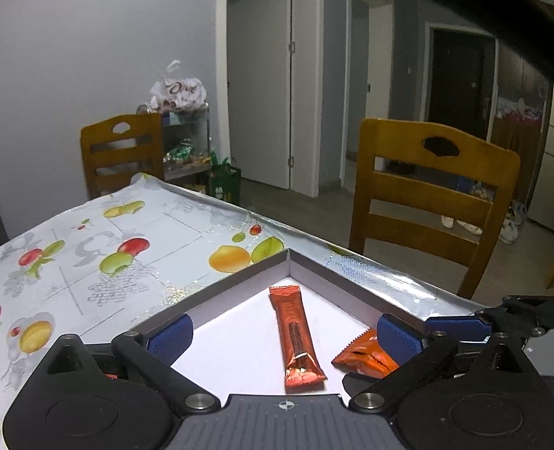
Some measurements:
- distance from camera to the surface at (375, 149)?
- 68.2 centimetres
- I'm trying to figure out if the surface at (215, 345) or the surface at (432, 201) is closer to the camera. Which?
- the surface at (215, 345)
- Depth to the surface at (312, 57), please.
- 199.9 centimetres
- What is the distance between the camera and the surface at (375, 99)?
- 300.8 centimetres
- Of the surface at (141, 400) and the surface at (283, 50), which sits deeper in the scene?
- the surface at (283, 50)
- Kindly provide the distance between the surface at (432, 201) and the surface at (215, 345).
- 63.3 centimetres
- Find the real distance, not the image one, between the surface at (375, 99) and the surface at (312, 57).
- 134.0 centimetres
- How far would I have to move to get from the surface at (283, 50) to the surface at (141, 400) in a straight line?
- 254.9 centimetres
